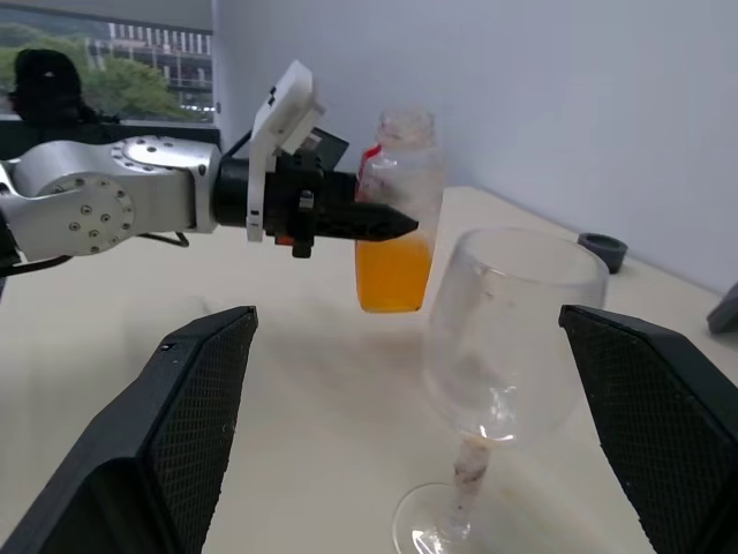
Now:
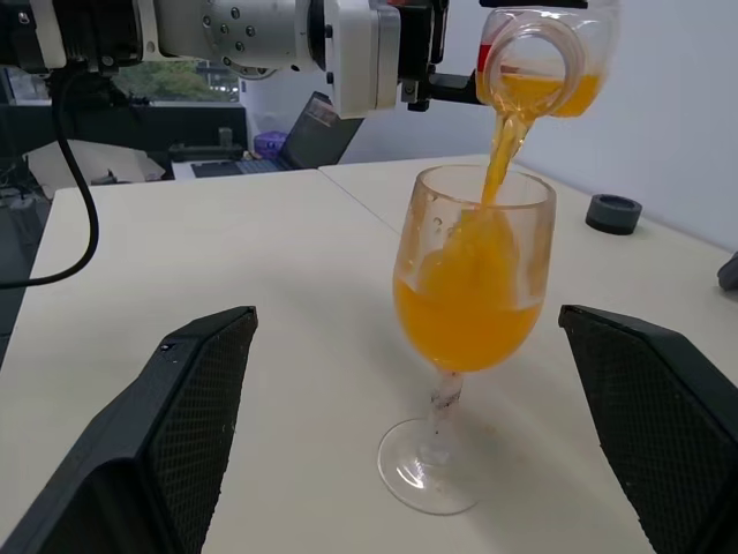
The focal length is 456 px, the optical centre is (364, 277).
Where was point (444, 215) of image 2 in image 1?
[493, 288]
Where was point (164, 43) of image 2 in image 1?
moved
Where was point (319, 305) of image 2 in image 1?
[317, 352]
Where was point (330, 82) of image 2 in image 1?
moved
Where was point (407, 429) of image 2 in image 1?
[423, 498]
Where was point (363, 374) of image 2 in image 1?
[370, 432]
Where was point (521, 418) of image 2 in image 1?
[539, 481]
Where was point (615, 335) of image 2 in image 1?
on the gripper
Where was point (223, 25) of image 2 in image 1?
moved
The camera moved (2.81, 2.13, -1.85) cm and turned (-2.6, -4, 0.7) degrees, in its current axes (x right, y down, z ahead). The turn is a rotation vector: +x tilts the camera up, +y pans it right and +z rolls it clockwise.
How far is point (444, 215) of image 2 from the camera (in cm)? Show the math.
Match in image 1: (493, 288)
Lens distortion: small
Corrected for the turn = (493, 288) rotated by (2.6, 4, -0.7) degrees = (528, 266)
Disparity in x = 528 − 444 = 84 px
Pixels from centre = 528 − 364 = 164 px
Depth = (focal length × move right − pixels from centre × move ahead) / disparity = (456 × 2.81 − 164 × (-1.85)) / 84 = (1281.36 − (-303.4)) / 84 = 1584.76 / 84 = 18.9 cm
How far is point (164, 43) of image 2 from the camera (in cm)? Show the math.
Match in image 1: it moved, so can't triangulate
Depth ≈ 28.2 cm
